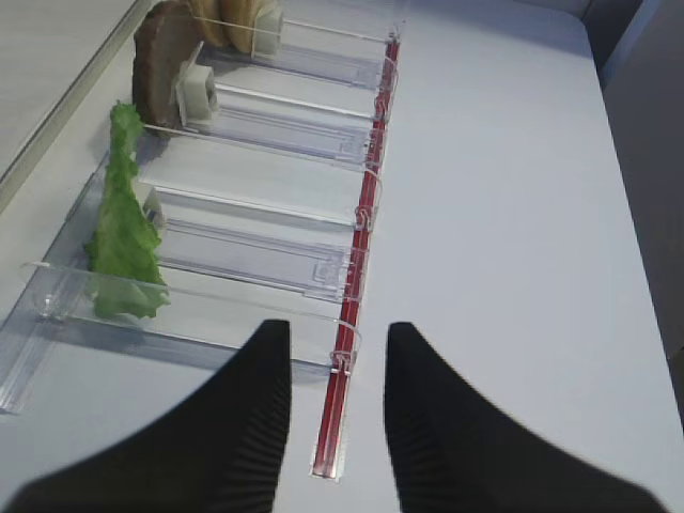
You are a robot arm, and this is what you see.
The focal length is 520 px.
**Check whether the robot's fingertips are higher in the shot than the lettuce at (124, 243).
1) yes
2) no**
2) no

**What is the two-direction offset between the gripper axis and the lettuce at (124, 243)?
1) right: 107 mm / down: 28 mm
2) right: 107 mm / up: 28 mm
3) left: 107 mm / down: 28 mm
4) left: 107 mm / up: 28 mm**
3) left: 107 mm / down: 28 mm

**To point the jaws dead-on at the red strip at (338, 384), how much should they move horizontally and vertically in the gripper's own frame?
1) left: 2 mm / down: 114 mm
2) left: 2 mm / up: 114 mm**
1) left: 2 mm / down: 114 mm

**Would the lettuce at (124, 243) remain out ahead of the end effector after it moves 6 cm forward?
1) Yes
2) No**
1) Yes

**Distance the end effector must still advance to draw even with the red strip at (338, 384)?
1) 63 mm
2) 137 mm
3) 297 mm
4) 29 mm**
2) 137 mm

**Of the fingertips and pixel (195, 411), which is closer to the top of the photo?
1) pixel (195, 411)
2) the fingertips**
2) the fingertips

